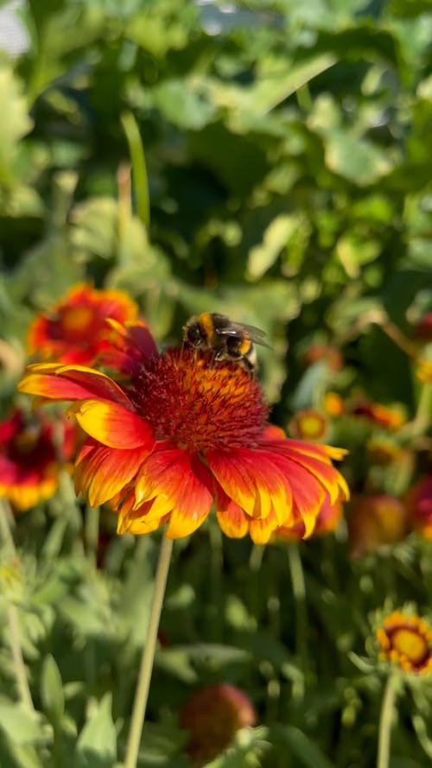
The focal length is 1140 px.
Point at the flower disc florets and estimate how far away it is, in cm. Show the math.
Position in the image: (199, 402)
Opposite edges: (133, 377), (264, 424)
Apparent size = √((264 − 133)² + (424 − 377)²) = 139 px
Real size ≈ 2.9 cm
Distance = focal length × real size ÷ apparent size = 1140 × 2.9 ÷ 139 = 23.8 cm
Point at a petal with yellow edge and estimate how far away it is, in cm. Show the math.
Position in the image: (70, 383)
Opposite edges: (22, 377), (122, 390)
Apparent size = √((122 − 22)² + (390 − 377)²) = 101 px
Real size ≈ 2.0 cm
Distance = focal length × real size ÷ apparent size = 1140 × 2.0 ÷ 101 = 22.6 cm
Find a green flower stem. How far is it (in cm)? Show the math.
Position in the image: (300, 609)
Opposite edges: (295, 542), (301, 697)
Apparent size = √((301 − 295)² + (697 − 542)²) = 155 px
Real size ≈ 4.6 cm
Distance = focal length × real size ÷ apparent size = 1140 × 4.6 ÷ 155 = 33.8 cm
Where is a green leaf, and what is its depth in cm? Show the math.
Position in the image: (137, 167)
Opposite edges: (129, 112), (148, 228)
Apparent size = √((148 − 129)² + (228 − 112)²) = 118 px
Real size ≈ 5.1 cm
Distance = focal length × real size ÷ apparent size = 1140 × 5.1 ÷ 118 = 49.3 cm
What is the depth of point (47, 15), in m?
0.478
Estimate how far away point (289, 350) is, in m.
0.514
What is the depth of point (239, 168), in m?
0.503
